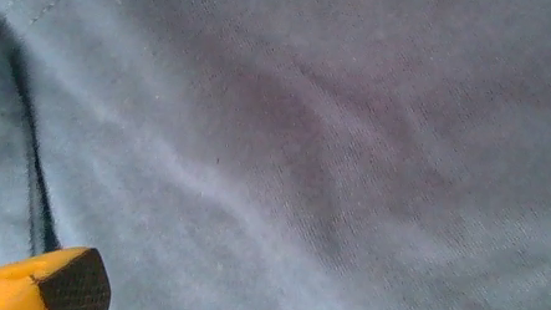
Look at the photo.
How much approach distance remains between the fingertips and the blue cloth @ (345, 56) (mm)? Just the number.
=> 40
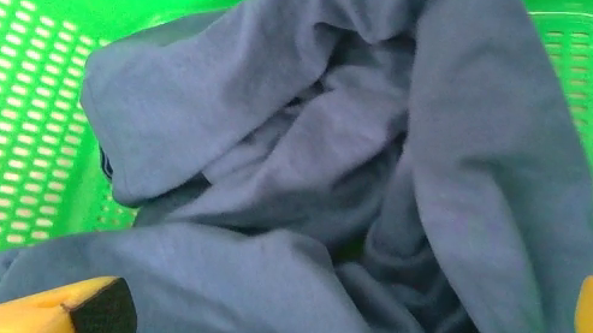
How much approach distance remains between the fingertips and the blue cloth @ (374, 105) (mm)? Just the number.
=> 115
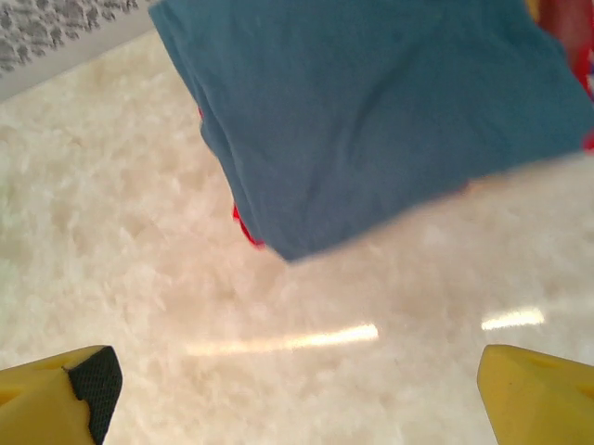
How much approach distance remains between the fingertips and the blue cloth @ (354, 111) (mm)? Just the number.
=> 165
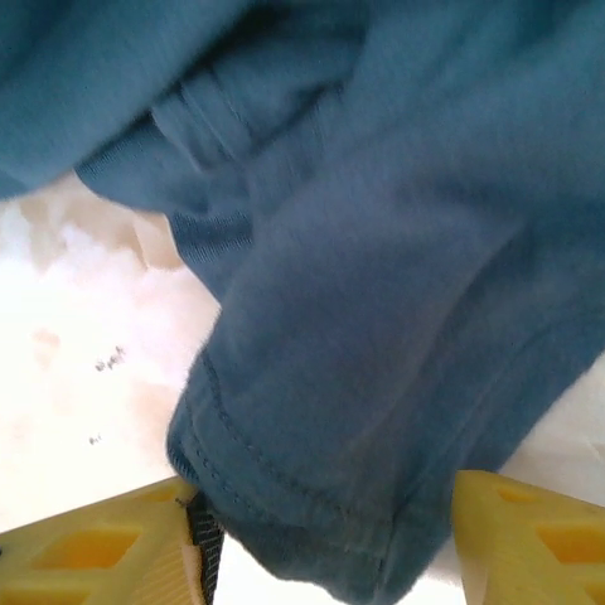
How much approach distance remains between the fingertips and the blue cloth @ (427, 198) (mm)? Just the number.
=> 20
